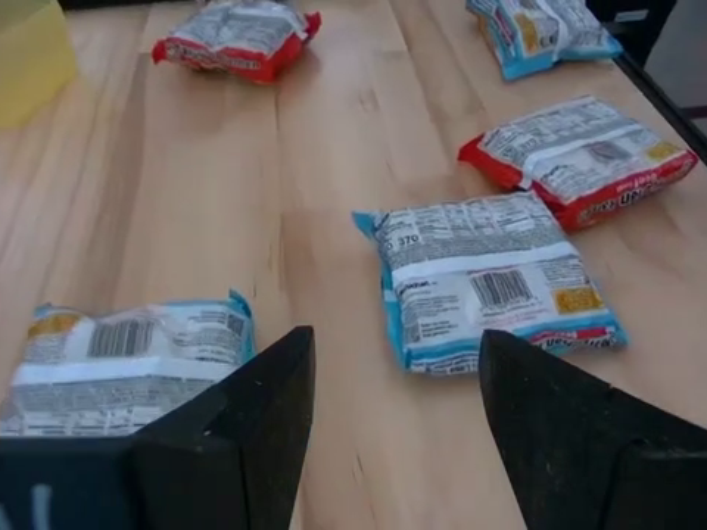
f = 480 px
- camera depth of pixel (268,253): 336 mm.
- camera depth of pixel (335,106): 442 mm.
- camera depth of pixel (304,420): 92 mm.
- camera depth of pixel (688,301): 303 mm.
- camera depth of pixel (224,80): 474 mm.
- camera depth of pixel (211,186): 381 mm.
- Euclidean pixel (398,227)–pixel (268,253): 98 mm.
